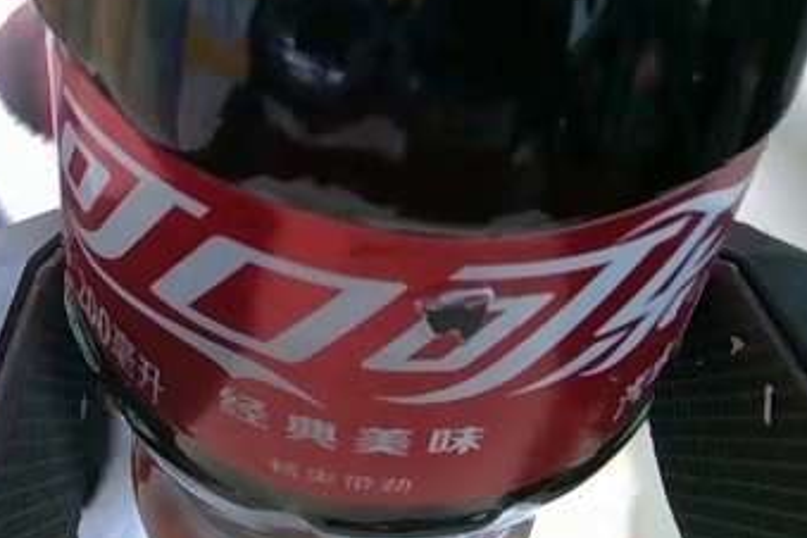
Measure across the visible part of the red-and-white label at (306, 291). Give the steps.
Actual span: about 4.5 cm
Endpoints: (67, 257), (675, 344)
Span in the image = sqrt((675 - 67)^2 + (344 - 257)^2) = 614 px
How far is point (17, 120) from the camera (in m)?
0.205
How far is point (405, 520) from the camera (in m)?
0.067
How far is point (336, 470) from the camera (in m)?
0.064
